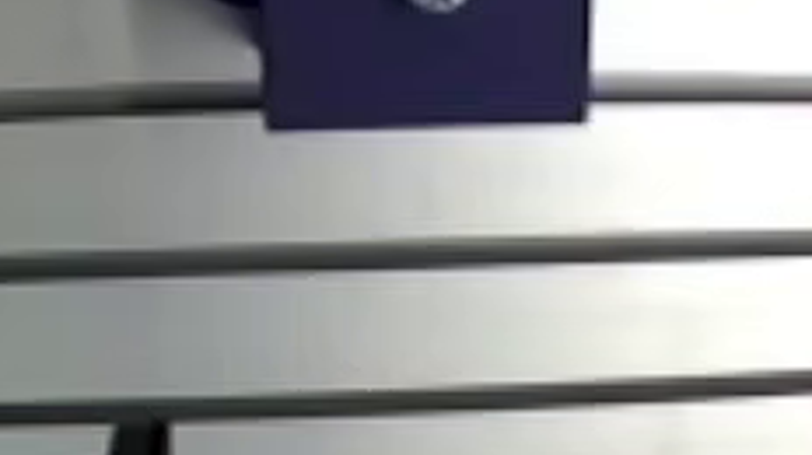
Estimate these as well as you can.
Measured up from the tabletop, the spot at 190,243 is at 0.00 meters.
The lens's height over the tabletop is 0.36 meters.
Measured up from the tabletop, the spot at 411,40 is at 0.07 meters.
